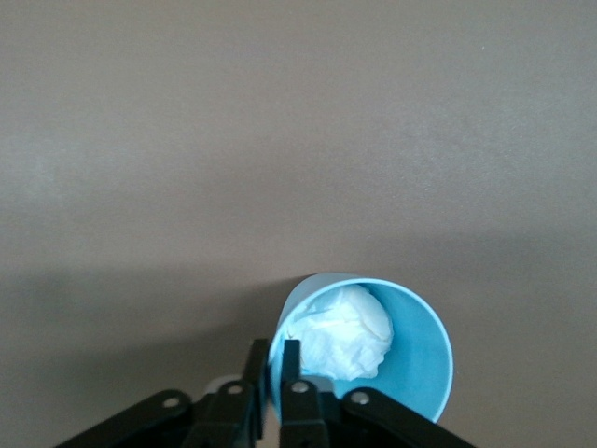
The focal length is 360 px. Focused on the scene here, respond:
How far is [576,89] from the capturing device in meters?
0.227

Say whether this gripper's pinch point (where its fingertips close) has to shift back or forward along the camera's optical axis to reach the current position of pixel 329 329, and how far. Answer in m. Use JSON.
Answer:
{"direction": "forward", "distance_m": 0.023}

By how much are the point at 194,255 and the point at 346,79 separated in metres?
0.144

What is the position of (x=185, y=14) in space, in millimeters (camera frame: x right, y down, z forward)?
(-71, -130, 221)

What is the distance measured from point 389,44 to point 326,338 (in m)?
0.180

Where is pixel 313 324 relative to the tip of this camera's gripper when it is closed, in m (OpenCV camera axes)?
(0.018, -0.009, 0.023)

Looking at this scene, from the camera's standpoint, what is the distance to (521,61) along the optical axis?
0.741ft

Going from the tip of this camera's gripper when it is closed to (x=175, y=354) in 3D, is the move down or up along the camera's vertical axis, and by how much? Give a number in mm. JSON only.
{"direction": "down", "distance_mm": 21}

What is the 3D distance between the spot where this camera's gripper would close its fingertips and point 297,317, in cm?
2.8

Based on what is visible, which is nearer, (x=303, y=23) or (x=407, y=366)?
(x=407, y=366)

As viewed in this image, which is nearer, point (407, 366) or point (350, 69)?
point (407, 366)

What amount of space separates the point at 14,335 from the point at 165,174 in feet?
0.449

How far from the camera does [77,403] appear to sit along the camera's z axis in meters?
0.223

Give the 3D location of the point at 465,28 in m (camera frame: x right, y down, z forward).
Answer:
(0.104, -0.124, 0.224)

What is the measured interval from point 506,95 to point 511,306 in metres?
0.134

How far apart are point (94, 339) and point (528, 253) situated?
280 mm

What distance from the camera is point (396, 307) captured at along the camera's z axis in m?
0.182

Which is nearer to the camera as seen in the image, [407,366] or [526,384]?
[407,366]

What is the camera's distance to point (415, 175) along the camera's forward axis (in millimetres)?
226

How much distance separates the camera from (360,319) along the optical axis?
0.188m

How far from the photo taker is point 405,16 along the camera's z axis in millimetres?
223

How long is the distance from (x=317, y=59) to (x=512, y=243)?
0.556 ft

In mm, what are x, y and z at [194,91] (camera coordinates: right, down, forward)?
(-66, -83, 222)

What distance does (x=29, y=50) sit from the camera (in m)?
0.219

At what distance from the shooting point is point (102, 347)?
223 millimetres
